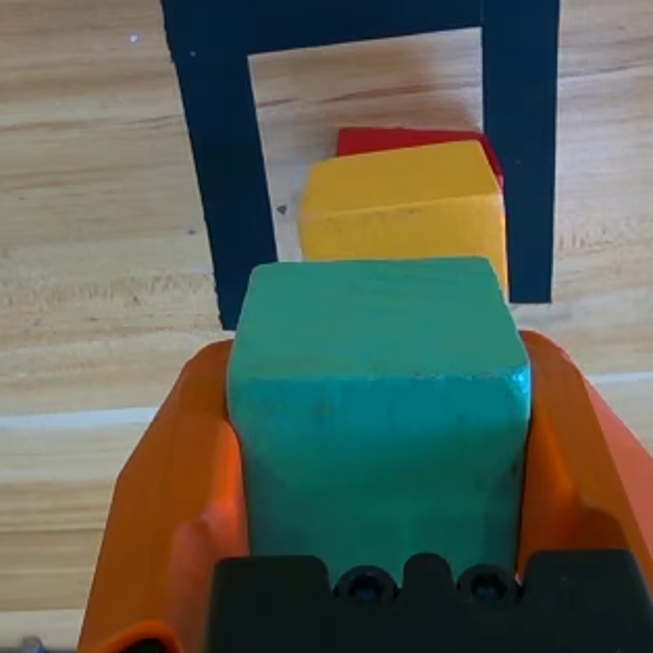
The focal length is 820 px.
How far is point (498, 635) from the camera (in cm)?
7.1
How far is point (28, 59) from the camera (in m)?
0.221
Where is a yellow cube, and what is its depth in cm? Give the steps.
Position in the image: (427, 200)
Opposite edges: (300, 215), (504, 215)
Span in pixels = 504 - 300 = 204 px
Real span: about 3.9 cm
Depth = focal length * real span / span in pixels = 820 * 3.9 / 204 = 15.7 cm
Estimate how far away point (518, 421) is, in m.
0.111
